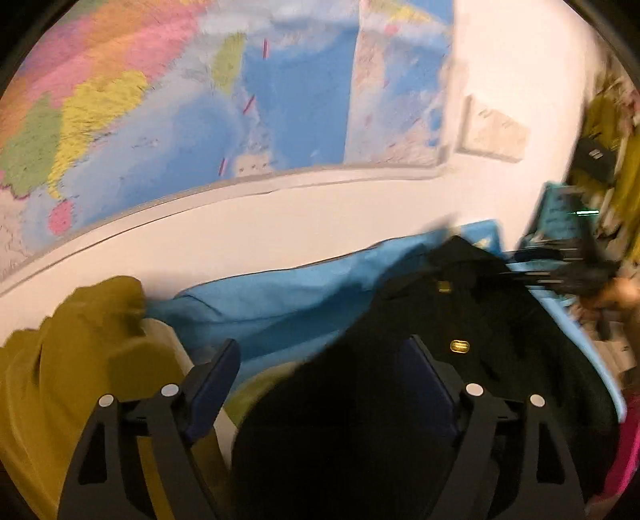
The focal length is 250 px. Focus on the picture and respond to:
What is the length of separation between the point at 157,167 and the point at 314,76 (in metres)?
0.142

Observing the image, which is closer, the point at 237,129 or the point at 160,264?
the point at 237,129

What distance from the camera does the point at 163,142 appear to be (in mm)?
137

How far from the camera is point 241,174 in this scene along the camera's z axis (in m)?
0.183

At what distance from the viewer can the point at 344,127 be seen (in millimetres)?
190

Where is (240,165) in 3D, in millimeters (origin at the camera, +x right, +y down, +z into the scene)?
(-64, -88, 178)

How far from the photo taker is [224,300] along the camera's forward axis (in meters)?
0.237

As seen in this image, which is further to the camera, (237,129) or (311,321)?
(311,321)

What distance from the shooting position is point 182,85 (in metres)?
0.116

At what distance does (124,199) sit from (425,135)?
301 millimetres

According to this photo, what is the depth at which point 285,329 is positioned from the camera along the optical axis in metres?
0.263

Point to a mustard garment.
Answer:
[52,360]

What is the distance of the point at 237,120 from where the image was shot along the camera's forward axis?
0.500 feet

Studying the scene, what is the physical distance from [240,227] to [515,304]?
0.316 meters

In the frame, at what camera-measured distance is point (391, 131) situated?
0.686 feet

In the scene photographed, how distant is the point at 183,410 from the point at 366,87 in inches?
9.91

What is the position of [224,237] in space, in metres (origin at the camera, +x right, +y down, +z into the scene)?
(-0.087, -0.035, 0.212)

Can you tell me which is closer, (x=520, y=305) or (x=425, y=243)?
(x=520, y=305)
